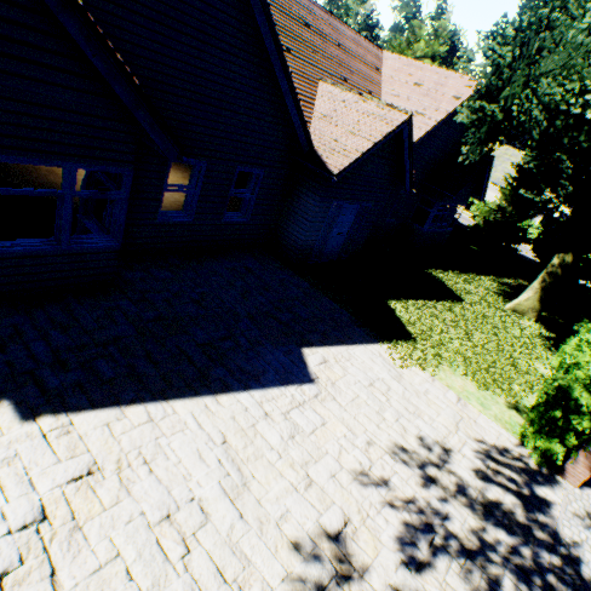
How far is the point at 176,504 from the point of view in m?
4.88

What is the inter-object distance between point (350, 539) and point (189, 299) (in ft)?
18.8

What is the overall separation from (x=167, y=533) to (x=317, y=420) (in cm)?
311

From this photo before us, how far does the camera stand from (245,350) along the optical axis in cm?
796

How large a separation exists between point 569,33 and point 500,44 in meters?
1.99

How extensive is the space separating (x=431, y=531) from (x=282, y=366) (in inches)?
148

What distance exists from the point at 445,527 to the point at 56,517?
17.5 feet

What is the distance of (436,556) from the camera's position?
5.51 m

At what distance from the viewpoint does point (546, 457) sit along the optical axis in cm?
799

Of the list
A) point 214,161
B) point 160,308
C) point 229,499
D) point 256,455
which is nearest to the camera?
point 229,499

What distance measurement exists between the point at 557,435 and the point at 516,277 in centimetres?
1638

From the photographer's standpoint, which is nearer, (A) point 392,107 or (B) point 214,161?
(B) point 214,161

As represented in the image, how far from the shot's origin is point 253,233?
40.1ft

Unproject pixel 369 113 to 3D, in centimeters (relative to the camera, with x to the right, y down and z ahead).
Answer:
(229, -561, 1182)

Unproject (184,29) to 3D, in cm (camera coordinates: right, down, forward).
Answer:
(-214, -514, 745)

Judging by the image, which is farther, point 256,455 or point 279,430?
point 279,430

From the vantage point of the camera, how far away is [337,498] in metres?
5.76

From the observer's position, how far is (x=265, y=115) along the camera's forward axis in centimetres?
997

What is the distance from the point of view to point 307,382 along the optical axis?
779 centimetres

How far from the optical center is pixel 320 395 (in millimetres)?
7590

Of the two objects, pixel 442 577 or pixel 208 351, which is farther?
pixel 208 351

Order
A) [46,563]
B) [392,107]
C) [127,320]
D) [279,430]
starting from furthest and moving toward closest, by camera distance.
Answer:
[392,107]
[127,320]
[279,430]
[46,563]

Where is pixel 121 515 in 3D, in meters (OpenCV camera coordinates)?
(-2.02, 2.56, 4.56)
